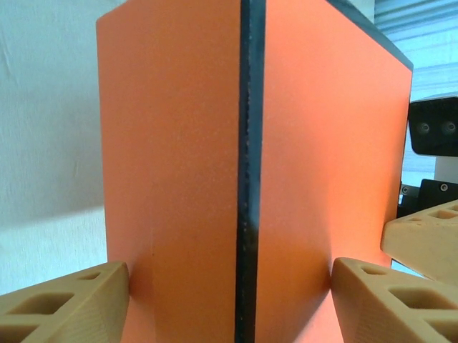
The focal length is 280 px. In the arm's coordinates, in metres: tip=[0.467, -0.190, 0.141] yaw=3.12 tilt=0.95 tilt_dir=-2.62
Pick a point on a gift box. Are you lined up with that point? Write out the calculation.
Gift box: at (179, 157)
Where the gripper would land, going straight down: (228, 271)
Gap right in the image ≈ -0.027 m
Gap up in the image ≈ 0.037 m
Image right, in the arm's axes = (cos(yaw), sin(yaw)) = (cos(3.12), sin(3.12)) = (-1.000, 0.022)
Image up, in the arm's axes = (-sin(yaw), cos(yaw)) = (-0.022, -1.000)
Move = gap right × image right + gap up × image up = -0.027 × (-1.000, 0.022) + 0.037 × (-0.022, -1.000) = (0.026, -0.038) m
Goal = tip + move = (0.467, -0.190) + (0.026, -0.038) = (0.493, -0.228) m
Length of the move = √(0.026² + (-0.038)²) = 0.046 m
Lined up (within 0.02 m)? 0.046 ≥ 0.02, so no
